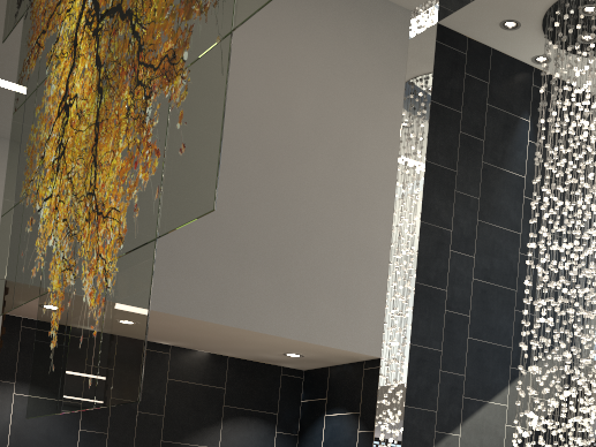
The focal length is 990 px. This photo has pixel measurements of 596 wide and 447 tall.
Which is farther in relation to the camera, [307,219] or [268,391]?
[268,391]

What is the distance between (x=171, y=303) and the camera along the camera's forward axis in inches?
303

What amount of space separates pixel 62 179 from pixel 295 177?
4004 mm

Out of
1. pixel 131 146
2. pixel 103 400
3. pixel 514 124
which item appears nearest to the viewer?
pixel 103 400

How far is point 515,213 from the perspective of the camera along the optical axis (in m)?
9.76

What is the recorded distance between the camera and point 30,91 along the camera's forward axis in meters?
5.48

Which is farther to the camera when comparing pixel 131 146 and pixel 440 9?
pixel 440 9

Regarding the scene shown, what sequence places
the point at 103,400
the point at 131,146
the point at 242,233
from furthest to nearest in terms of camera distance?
the point at 242,233 > the point at 131,146 > the point at 103,400

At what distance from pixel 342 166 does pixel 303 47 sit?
1.00 meters

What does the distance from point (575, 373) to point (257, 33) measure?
3.96m

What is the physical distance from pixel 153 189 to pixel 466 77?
6553mm

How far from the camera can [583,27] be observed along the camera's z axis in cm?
942

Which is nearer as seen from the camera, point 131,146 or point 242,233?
point 131,146

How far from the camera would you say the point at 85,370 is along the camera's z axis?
12.8 ft

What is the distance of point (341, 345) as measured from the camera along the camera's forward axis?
842cm

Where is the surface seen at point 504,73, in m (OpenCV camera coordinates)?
(1.98, -1.39, 10.01)

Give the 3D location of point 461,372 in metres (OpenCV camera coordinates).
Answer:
(1.50, 1.34, 9.04)

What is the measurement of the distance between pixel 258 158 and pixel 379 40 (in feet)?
5.65

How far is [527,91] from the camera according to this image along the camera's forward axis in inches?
399

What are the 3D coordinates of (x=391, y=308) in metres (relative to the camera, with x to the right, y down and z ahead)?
(0.82, 0.73, 8.78)

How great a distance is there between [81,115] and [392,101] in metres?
4.99

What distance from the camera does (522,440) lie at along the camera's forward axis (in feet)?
30.4

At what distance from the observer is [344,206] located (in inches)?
343
